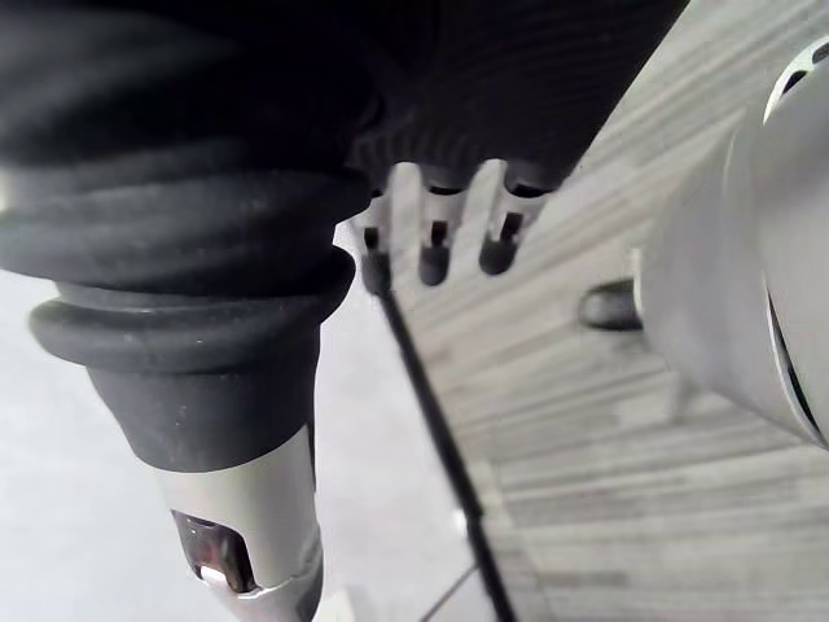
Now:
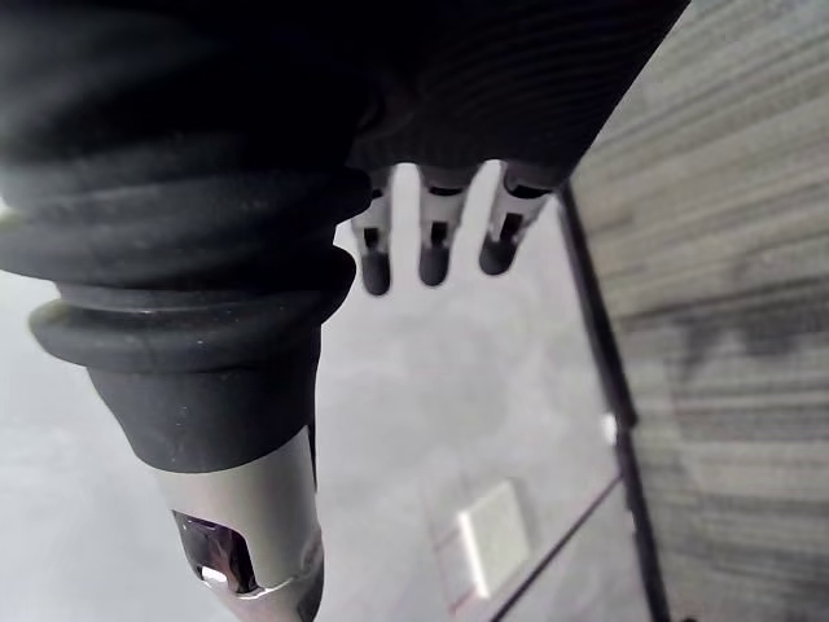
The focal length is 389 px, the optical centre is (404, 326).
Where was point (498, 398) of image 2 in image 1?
[333, 519]
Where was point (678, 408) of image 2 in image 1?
[507, 501]
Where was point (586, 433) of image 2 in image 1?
[432, 533]
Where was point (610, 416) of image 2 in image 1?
[459, 511]
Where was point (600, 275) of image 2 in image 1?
[438, 393]
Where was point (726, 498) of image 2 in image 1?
[553, 574]
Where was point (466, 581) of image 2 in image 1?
out of view
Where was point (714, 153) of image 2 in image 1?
[487, 306]
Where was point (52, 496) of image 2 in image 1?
out of view
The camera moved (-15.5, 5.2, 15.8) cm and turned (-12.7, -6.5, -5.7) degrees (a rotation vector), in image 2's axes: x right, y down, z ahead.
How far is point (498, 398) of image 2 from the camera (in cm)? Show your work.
Match in image 1: (333, 519)
Lens distortion: small
With the camera's turn undone = (333, 519) rotated by (12.7, 6.5, 5.7) degrees = (369, 414)
Parallax in x = 369 - 498 = -129 px
Pixels from centre = 369 - 404 = -35 px
Depth = (focal length * move right - pixels from centre * move ahead) / parallax = (389 * (-15.5) - (-35) * 15.8) / (-129) = (-6029.5 - (-553)) / (-129) = -5476.5 / (-129) = 42.5 cm
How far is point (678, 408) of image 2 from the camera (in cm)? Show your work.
Match in image 1: (507, 501)
Lens distortion: small
With the camera's turn undone = (507, 501) rotated by (12.7, 6.5, 5.7) degrees = (533, 420)
Parallax in x = 533 - 678 = -145 px
Pixels from centre = 533 - 404 = 129 px
Depth = (focal length * move right - pixels from centre * move ahead) / parallax = (389 * (-15.5) - 129 * 15.8) / (-145) = (-6029.5 - 2038.2) / (-145) = -8067.7 / (-145) = 55.6 cm
